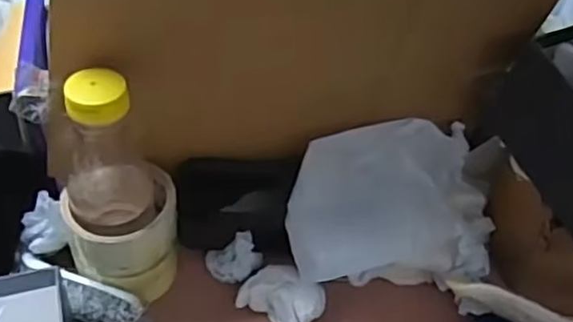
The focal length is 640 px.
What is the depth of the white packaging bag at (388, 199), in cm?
55.1
